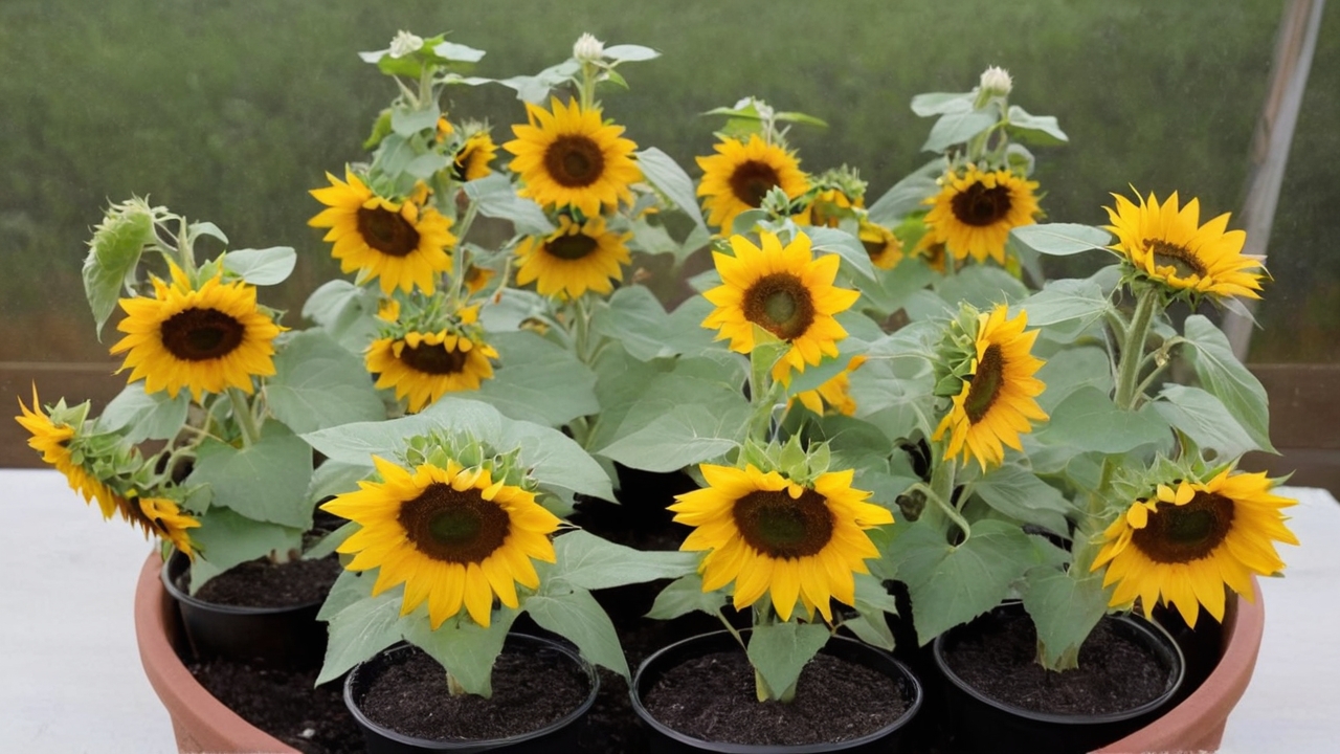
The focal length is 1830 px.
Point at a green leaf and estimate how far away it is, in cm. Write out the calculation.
Location: (960, 572)
Opposite edges: (908, 591), (1032, 544)
Apparent size = √((1032 − 908)² + (591 − 544)²) = 133 px
Actual size ≈ 8.4 cm
Distance = focal length × actual size ÷ apparent size = 1830 × 8.4 ÷ 133 = 115.6 cm
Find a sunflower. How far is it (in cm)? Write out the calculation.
Location: (445, 537)
Opposite edges: (321, 507), (553, 558)
Apparent size = √((553 − 321)² + (558 − 507)²) = 238 px
Actual size ≈ 12.9 cm
Distance = focal length × actual size ÷ apparent size = 1830 × 12.9 ÷ 238 = 99.2 cm
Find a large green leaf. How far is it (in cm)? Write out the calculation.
Location: (1229, 380)
Opposite edges: (1189, 316), (1274, 451)
Apparent size = √((1274 − 1189)² + (451 − 316)²) = 160 px
Actual size ≈ 9.4 cm
Distance = focal length × actual size ÷ apparent size = 1830 × 9.4 ÷ 160 = 107.5 cm
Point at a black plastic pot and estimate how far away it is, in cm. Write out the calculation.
Location: (245, 626)
Opposite edges: (163, 588), (325, 653)
Apparent size = √((325 − 163)² + (653 − 588)²) = 175 px
Actual size ≈ 12.5 cm
Distance = focal length × actual size ÷ apparent size = 1830 × 12.5 ÷ 175 = 130.7 cm
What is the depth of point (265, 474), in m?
1.28
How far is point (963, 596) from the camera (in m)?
1.14
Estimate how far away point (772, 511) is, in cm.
102.0
